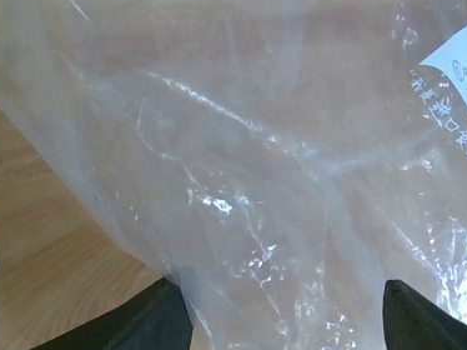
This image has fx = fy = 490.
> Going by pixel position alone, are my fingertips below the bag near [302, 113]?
Yes.
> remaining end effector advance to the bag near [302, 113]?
Around 9.8 cm forward.
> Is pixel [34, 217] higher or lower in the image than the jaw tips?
In the image, pixel [34, 217] appears higher than the jaw tips.
